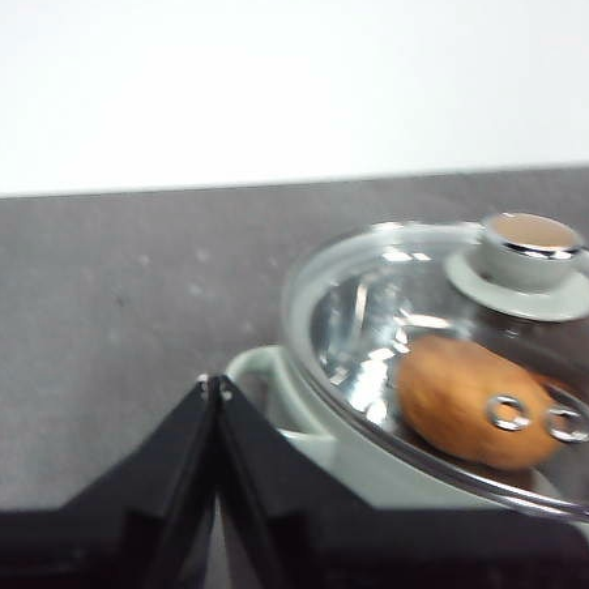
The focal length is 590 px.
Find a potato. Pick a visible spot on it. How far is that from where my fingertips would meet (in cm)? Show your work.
Where the fingertips would meet: at (214, 396), depth ≈ 13.3 cm
Potato: at (466, 400), depth ≈ 31.1 cm
Ahead = object depth - fingertip depth = 31.1 - 13.3 = 17.8 cm
Right of the fingertips ≈ 13.2 cm
Down from the fingertips ≈ 3.8 cm
Straight-line distance = √(ahead² + right² + down²) = √(17.8² + 13.2² + 3.8²) = 22.5 cm
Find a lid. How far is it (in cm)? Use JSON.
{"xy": [440, 341], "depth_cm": 36.5}
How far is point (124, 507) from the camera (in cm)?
7.8
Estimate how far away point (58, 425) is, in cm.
43.4
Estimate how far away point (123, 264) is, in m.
0.633
